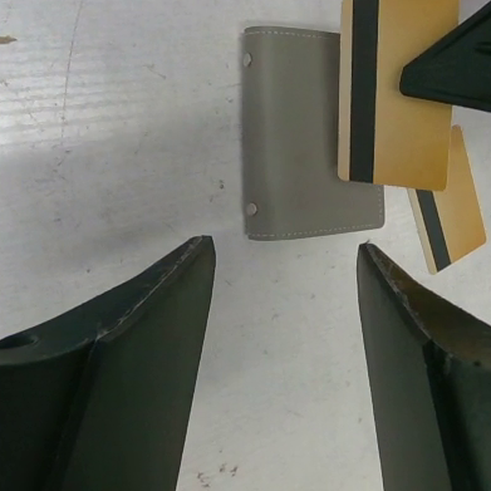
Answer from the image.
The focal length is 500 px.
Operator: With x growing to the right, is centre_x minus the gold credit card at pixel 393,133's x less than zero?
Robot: yes
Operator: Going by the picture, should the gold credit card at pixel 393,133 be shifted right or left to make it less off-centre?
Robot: left
